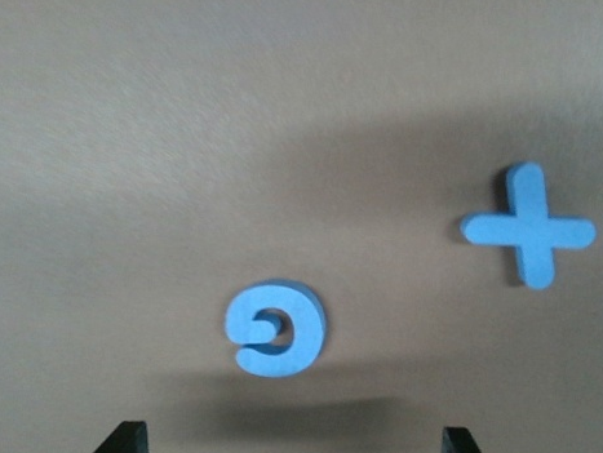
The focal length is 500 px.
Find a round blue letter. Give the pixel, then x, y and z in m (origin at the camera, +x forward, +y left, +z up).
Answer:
(278,329), at (0.163, 0.007, -0.034)

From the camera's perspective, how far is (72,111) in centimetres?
16.4

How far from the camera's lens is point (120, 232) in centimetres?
16.8

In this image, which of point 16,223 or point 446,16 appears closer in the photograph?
point 446,16

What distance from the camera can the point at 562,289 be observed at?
0.507ft

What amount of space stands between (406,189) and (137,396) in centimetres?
11.8

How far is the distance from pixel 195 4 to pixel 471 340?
13.6 centimetres

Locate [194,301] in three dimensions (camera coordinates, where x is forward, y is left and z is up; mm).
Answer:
(169, 36, -25)

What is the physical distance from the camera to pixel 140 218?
6.57 inches

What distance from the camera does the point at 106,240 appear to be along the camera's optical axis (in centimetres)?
16.9

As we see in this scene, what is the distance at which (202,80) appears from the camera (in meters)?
0.158

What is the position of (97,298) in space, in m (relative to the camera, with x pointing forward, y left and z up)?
(0.173, 0.070, -0.025)

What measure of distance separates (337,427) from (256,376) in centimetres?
3.4

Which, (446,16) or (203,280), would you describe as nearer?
(446,16)

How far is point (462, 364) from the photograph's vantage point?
0.162 m

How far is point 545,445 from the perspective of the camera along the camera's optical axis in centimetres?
16.3

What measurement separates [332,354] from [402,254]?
1.62 inches
